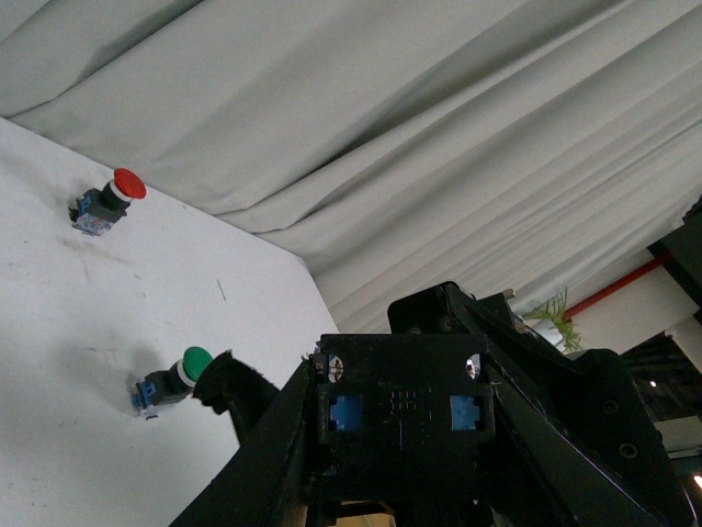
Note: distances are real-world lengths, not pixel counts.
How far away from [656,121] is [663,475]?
46.07 inches

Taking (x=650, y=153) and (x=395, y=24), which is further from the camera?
(x=650, y=153)

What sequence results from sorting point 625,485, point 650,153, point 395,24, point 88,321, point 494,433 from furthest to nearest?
1. point 650,153
2. point 395,24
3. point 88,321
4. point 625,485
5. point 494,433

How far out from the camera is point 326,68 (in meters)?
0.549

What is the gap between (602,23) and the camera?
0.680 meters

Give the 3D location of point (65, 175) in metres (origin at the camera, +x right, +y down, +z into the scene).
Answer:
(-0.322, -0.107, 0.489)

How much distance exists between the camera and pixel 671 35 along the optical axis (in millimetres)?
798

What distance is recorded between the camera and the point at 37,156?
468 millimetres

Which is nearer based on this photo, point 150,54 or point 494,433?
point 494,433

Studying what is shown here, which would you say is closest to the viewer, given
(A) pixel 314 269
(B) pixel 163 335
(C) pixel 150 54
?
(C) pixel 150 54

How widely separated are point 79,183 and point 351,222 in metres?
0.506

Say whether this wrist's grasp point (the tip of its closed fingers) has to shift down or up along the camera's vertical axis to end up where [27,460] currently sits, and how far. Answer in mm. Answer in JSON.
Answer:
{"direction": "down", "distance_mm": 108}

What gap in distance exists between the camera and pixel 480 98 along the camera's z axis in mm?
735

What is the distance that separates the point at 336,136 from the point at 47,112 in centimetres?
36.7

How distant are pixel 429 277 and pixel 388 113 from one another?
605 millimetres

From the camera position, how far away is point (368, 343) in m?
0.082

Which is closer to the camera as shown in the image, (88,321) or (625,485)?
(625,485)

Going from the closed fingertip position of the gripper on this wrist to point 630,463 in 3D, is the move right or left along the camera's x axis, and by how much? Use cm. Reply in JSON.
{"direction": "right", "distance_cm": 8.7}

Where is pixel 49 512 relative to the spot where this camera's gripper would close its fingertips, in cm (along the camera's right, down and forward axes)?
(-20.8, 13.9, 18.6)

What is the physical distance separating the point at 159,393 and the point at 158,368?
6.5cm

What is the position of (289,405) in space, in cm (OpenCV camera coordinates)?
(-1.1, 2.5, 8.1)

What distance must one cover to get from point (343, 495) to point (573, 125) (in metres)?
0.951

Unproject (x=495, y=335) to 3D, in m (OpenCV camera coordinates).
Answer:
(0.055, 0.025, 0.166)

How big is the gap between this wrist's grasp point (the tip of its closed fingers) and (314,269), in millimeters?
940

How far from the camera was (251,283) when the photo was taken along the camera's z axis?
0.757 meters

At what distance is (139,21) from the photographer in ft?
1.352

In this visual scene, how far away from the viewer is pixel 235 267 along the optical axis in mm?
738
